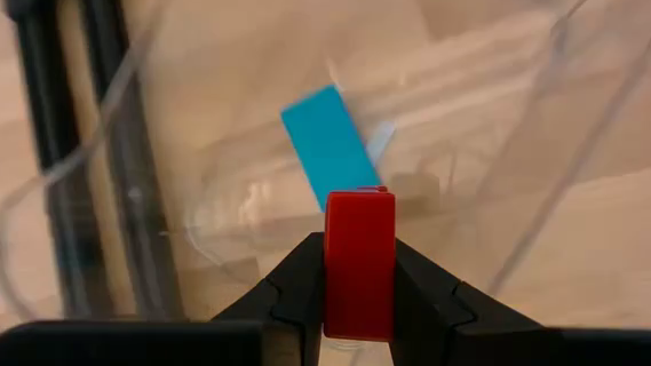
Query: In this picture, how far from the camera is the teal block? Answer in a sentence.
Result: The camera is 20.5 cm from the teal block.
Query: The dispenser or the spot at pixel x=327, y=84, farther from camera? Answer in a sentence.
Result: I can't spot any dispenser.
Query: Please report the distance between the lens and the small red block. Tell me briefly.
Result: Approximately 8.7 cm.
